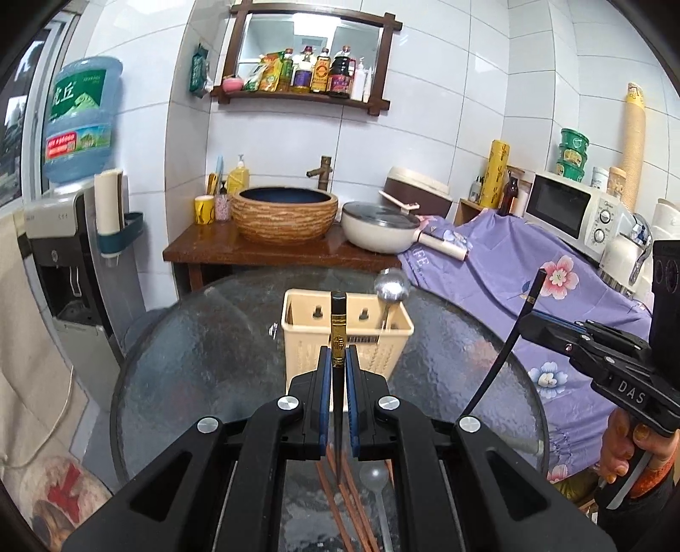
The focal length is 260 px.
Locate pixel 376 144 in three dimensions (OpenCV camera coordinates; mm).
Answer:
(168, -649, 1066)

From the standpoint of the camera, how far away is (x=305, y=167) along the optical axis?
3.534 feet

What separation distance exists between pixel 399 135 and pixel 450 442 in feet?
4.165

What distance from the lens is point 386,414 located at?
0.238 ft

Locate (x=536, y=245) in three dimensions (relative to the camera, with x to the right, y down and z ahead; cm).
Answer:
(74.3, -15.3, 76.8)

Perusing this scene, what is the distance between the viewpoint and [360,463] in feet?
0.898

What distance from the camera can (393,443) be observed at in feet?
0.210

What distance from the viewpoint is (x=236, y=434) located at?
68mm

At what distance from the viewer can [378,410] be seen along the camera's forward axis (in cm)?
7.4

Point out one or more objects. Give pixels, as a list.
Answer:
- beige holder (352, 336)
- glass table (204, 353)

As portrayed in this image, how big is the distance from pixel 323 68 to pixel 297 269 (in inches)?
33.29

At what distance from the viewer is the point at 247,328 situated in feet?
1.544

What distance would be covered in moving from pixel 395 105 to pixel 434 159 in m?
0.332

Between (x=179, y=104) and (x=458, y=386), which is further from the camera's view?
(x=179, y=104)

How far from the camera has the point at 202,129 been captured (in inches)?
33.19

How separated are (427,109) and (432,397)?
4.038ft

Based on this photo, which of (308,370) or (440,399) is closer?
(308,370)

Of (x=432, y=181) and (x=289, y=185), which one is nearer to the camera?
(x=432, y=181)
